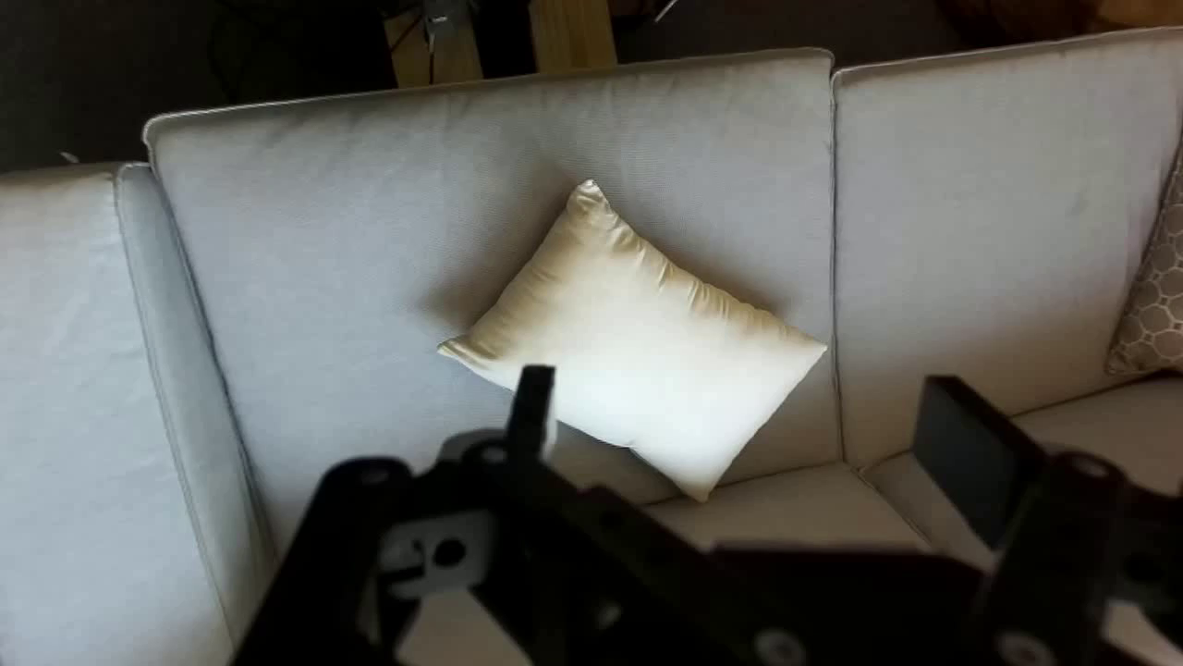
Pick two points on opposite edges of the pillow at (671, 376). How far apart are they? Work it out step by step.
Physical size ≈ 36.8 cm
Edge pixels: (521, 270), (754, 434)
Size in the image = √((754 - 521)² + (434 - 270)²) = 285 px
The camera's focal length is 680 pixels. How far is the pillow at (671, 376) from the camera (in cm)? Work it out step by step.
Distance from the camera = focal length · physical size / size in the image = 680 · 36.8 / 285 = 87.8 cm
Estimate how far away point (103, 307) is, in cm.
70.8
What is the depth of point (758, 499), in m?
0.998
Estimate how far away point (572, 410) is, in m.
0.810
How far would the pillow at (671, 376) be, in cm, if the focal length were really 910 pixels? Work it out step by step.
Distance from the camera = focal length · physical size / size in the image = 910 · 36.8 / 285 = 117.5 cm
